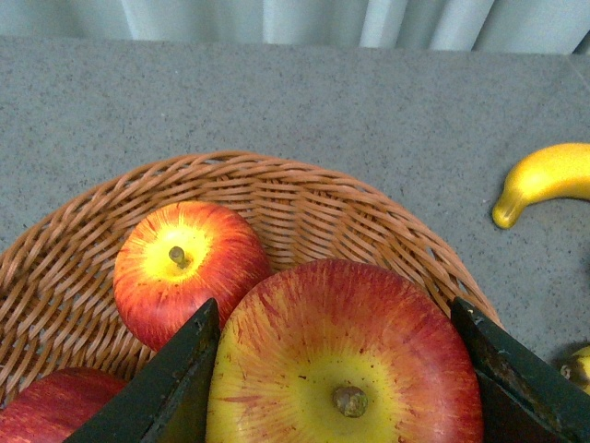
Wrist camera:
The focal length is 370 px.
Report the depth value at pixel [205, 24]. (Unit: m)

0.383 meters

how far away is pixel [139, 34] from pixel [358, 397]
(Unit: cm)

40.5 centimeters

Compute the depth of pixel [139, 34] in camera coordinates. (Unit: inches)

14.4 inches

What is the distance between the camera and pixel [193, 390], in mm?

72 millimeters

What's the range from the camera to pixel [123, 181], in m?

0.186 meters

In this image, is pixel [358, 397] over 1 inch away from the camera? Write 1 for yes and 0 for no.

1

